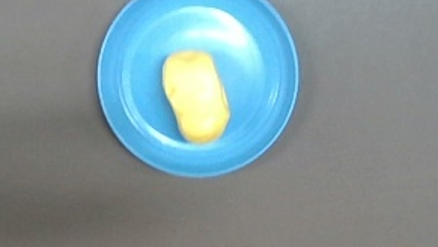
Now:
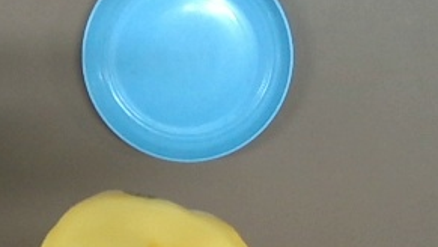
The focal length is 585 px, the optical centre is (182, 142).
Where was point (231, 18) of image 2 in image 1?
[237, 38]
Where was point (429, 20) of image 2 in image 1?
[425, 31]
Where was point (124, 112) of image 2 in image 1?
[138, 131]
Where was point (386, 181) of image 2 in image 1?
[394, 188]
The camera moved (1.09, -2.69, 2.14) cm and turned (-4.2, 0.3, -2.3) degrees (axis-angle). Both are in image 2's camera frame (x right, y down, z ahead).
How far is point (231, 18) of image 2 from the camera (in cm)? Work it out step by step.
Match in image 1: (237, 38)
Lens distortion: small
Corrected for the turn = (237, 38) rotated by (4.2, -0.3, 2.3) degrees = (240, -5)
Parallax in y = -5 − 18 = -23 px
Pixels from centre = -5 − 142 = -147 px
Depth = (focal length × move down − pixels from centre × move ahead) ÷ parallax = (585 × (-2.69) − (-147) × 2.14) ÷ (-23) = (-1573.65 − (-314.58)) ÷ (-23) = -1259.07 ÷ (-23) = 54.7 cm
